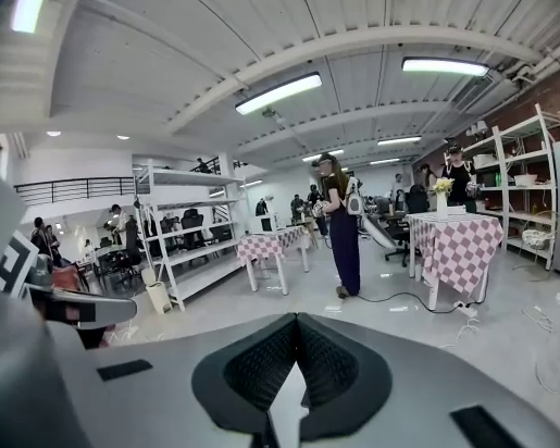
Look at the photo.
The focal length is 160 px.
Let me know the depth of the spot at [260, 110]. 2753 mm from the camera.
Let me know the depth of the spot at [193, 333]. 1391 mm from the camera.
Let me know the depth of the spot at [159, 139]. 2552 mm from the camera.
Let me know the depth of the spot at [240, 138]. 3771 mm from the camera.
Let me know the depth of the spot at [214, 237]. 3609 mm from the camera.
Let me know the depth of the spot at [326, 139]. 4365 mm from the camera.
